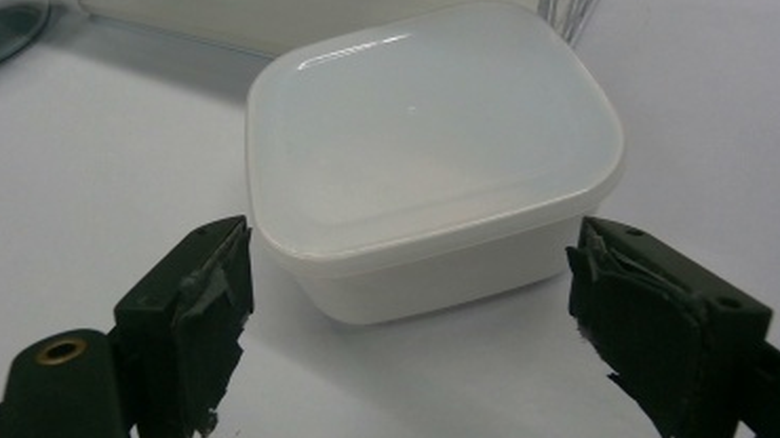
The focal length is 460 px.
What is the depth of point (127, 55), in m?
0.35
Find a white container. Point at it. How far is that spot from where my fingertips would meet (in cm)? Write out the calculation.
Where the fingertips would meet: at (408, 245), depth ≈ 11.2 cm
White container: at (437, 140), depth ≈ 15.4 cm
Forward = object depth - fingertip depth = 15.4 - 11.2 = 4.2 cm
Right of the fingertips ≈ 1.3 cm
Down from the fingertips ≈ -3.3 cm
Straight-line distance = √(forward² + right² + down²) = √(4.2² + 1.3² + (-3.3)²) = 5.5 cm
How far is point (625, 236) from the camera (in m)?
0.08
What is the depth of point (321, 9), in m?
0.31
